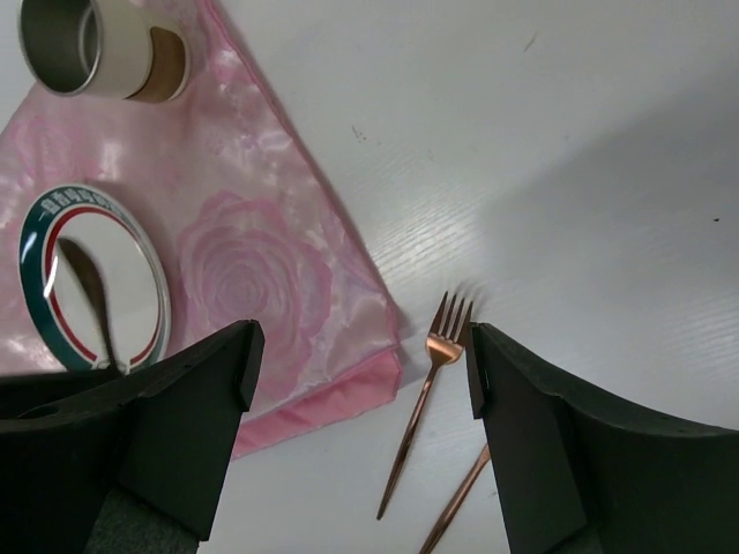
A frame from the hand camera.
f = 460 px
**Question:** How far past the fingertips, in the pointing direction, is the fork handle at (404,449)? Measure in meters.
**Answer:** It's 0.040 m.

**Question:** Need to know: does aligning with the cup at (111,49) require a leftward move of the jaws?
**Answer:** Yes

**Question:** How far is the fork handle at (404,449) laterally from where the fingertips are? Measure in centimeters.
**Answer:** Close to 2.5 cm right.

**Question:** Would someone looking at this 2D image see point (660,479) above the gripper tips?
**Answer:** No.

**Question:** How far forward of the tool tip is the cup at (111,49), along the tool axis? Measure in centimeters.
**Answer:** Roughly 21.3 cm.

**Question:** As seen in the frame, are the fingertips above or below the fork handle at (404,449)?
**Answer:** In the frame, the fingertips are above the fork handle at (404,449).

